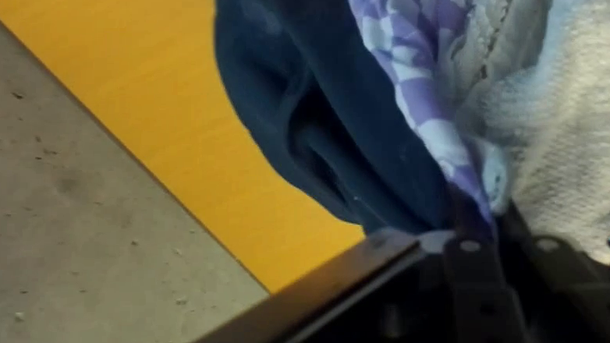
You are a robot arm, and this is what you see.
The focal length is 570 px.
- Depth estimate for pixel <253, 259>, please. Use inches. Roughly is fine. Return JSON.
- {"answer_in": 35}
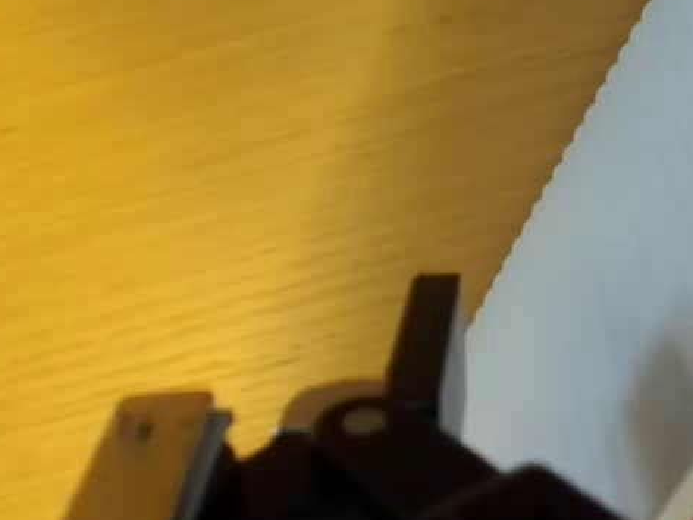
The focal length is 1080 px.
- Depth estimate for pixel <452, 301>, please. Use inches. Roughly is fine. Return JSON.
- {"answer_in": 6}
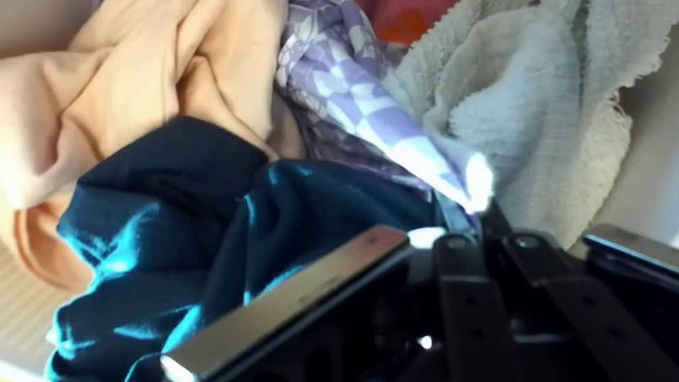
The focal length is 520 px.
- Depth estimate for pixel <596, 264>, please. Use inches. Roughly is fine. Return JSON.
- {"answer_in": 5}
